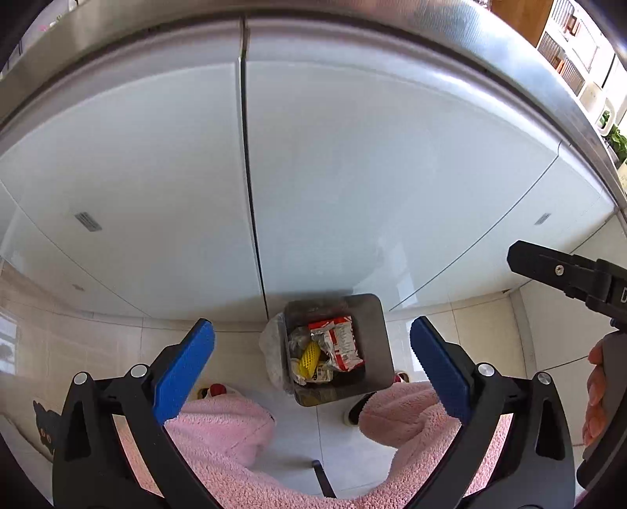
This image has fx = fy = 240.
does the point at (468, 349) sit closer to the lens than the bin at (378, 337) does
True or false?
false
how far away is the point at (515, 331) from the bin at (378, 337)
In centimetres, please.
It comes to 96.0 centimetres.
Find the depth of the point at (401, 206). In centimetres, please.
I'd estimate 25.3 centimetres.
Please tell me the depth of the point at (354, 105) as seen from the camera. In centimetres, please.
It's about 14.3 centimetres away.
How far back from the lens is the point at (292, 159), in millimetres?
About 185 millimetres.
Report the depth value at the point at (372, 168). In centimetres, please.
Looks like 20.0 centimetres.
